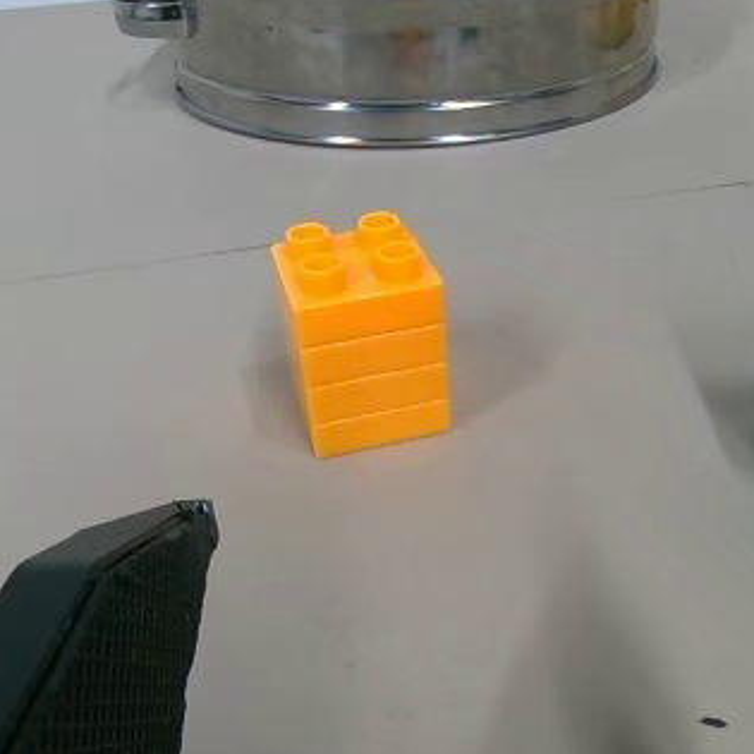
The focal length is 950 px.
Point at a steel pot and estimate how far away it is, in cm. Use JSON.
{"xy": [475, 46], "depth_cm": 34.2}
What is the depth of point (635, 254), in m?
0.286
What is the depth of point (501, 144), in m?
0.363
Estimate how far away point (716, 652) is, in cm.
16.4
